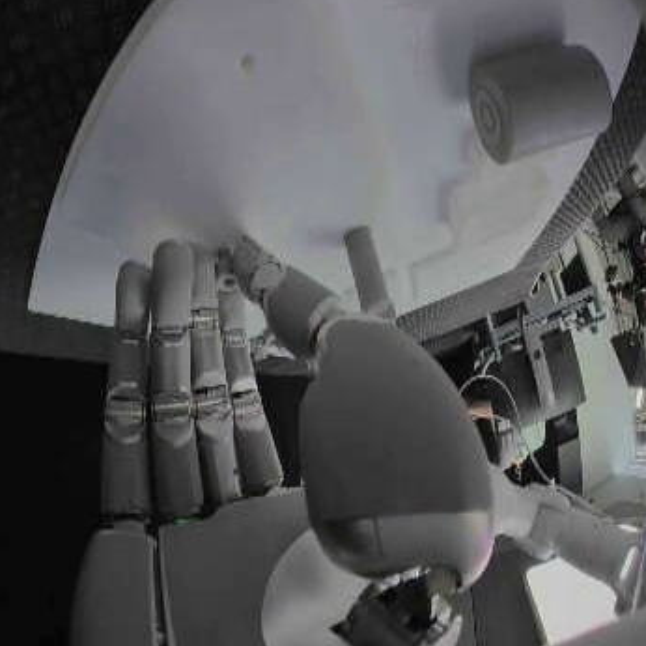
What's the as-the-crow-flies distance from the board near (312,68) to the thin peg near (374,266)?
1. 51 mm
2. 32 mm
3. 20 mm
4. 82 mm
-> 4. 82 mm
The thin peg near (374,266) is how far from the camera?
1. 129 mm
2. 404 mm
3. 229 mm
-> 1. 129 mm
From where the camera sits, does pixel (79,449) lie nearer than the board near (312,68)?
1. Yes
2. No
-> 2. No
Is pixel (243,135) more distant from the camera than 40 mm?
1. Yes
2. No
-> 1. Yes
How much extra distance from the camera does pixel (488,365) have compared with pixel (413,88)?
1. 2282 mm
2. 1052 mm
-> 2. 1052 mm
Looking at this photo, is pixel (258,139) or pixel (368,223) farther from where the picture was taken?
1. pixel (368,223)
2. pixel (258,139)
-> 1. pixel (368,223)
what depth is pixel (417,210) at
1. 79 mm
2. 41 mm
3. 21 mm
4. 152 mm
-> 4. 152 mm
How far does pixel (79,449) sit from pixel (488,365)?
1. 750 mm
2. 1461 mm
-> 2. 1461 mm
